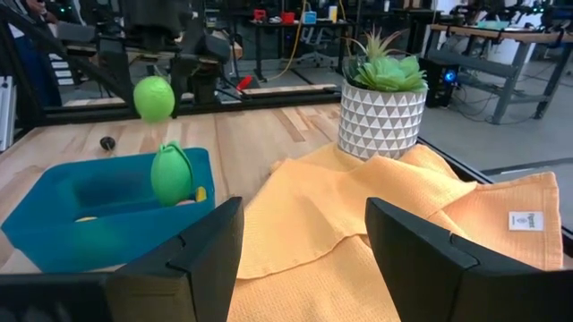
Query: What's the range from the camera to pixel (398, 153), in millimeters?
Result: 454 mm.
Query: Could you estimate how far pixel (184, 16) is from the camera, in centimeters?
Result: 34.8 cm.
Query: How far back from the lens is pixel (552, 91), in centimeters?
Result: 311.9 cm.
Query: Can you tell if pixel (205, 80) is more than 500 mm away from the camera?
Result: Yes.
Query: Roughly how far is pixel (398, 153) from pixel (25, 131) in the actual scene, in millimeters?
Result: 720 mm.
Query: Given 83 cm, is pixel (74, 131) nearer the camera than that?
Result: Yes.
